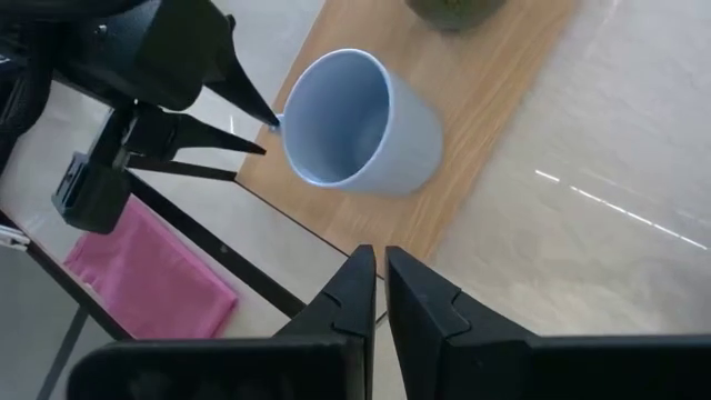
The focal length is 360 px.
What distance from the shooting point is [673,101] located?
278mm

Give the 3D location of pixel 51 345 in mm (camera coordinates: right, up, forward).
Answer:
(-424, -201, 500)

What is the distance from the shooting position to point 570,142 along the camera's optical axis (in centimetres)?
29.9

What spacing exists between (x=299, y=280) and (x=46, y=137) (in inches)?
18.29

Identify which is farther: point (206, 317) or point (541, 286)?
point (206, 317)

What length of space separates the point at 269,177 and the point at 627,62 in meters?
0.324

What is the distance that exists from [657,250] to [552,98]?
144mm

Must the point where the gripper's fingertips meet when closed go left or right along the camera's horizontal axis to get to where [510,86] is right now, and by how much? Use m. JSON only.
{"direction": "right", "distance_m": 0.110}

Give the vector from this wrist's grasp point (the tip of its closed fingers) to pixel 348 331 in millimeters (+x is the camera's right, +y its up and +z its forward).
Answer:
(-12, -3, -51)

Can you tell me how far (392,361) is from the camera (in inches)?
13.02

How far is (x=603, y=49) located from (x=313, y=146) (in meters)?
0.253

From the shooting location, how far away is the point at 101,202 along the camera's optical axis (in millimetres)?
169

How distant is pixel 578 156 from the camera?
29.7cm

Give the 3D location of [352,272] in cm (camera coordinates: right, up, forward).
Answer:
(0.0, -1.7, 8.3)

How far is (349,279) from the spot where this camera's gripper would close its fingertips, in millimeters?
32

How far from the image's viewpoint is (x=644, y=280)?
0.276 m

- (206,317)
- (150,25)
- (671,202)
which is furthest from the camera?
(206,317)

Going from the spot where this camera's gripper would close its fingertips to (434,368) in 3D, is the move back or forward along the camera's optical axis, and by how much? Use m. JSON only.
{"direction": "back", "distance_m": 0.041}

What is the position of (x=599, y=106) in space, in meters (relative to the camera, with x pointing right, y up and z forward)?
(0.202, 0.078, 0.294)

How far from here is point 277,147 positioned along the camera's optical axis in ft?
1.164

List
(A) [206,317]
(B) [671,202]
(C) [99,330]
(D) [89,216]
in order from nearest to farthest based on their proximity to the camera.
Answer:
(D) [89,216]
(B) [671,202]
(A) [206,317]
(C) [99,330]

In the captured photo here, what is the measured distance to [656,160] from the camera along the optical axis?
0.916 feet

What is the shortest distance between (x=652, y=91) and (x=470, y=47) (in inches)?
5.79

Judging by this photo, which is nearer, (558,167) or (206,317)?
(558,167)

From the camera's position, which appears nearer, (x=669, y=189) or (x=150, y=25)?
(x=150, y=25)

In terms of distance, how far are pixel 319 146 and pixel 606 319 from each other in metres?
0.262

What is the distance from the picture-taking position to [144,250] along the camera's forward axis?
42.7 cm
